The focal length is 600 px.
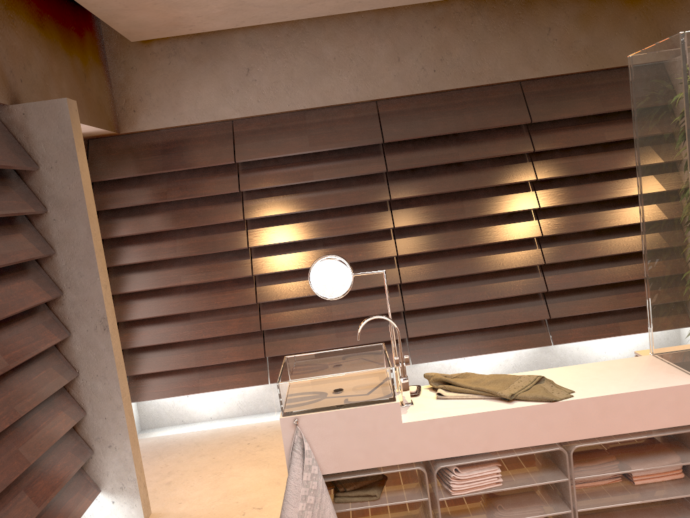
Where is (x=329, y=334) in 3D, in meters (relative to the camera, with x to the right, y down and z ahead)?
(-0.10, 0.52, 4.11)

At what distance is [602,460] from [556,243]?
6.85 feet

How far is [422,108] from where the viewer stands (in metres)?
4.00

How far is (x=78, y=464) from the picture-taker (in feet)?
8.67

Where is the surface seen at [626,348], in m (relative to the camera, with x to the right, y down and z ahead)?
(2.03, 0.64, 4.30)

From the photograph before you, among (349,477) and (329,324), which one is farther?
(329,324)

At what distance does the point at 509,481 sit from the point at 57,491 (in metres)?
1.79

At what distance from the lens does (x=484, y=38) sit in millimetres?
3931

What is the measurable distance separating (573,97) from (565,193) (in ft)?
2.10

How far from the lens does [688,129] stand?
6.58 ft

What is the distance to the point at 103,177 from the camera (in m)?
3.92

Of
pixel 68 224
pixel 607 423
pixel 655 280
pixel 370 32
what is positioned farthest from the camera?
pixel 370 32

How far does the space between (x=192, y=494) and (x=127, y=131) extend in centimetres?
232

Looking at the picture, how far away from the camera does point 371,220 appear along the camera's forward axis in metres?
4.01

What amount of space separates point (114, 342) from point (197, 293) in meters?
1.32

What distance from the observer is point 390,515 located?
2288 mm

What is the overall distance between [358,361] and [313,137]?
77.5 inches

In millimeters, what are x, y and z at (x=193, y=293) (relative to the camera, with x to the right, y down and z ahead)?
(-1036, 237, 4075)

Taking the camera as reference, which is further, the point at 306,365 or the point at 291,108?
the point at 291,108

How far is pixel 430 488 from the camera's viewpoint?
2259mm

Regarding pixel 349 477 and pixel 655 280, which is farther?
pixel 655 280

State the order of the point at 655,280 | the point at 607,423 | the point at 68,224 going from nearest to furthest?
the point at 607,423 < the point at 655,280 < the point at 68,224

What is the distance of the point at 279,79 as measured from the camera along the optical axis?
12.9 ft
